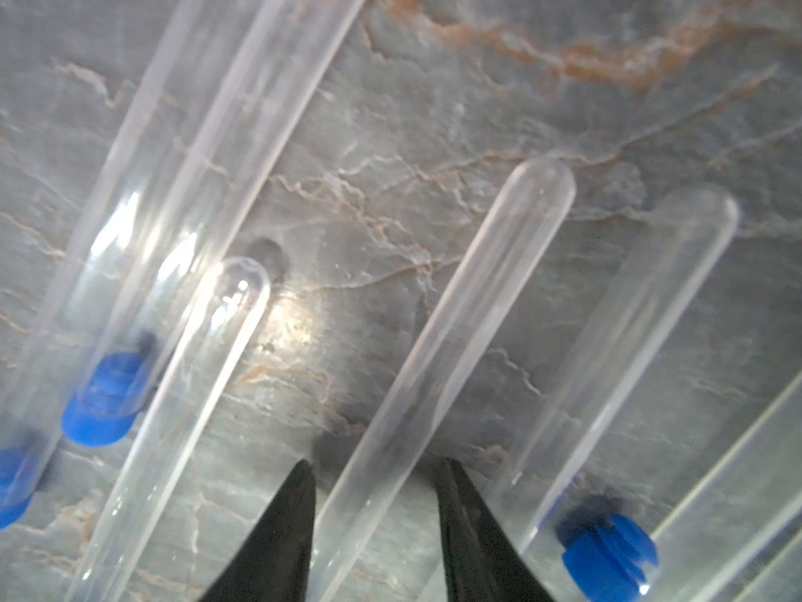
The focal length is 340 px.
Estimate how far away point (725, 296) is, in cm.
8.0
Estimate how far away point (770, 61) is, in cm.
6.8
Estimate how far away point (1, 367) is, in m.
0.098
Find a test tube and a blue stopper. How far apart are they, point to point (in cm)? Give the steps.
Test tube: at (532, 204), depth ~ 7.8 cm
Blue stopper: at (95, 422), depth ~ 8.5 cm
Difference across the image ~ 11.6 cm
Depth difference = 8.5 - 7.8 = 0.7 cm
Total distance = sqrt(difference across the image**2 + depth difference**2) = sqrt(11.6**2 + 0.7**2) = 11.6 cm
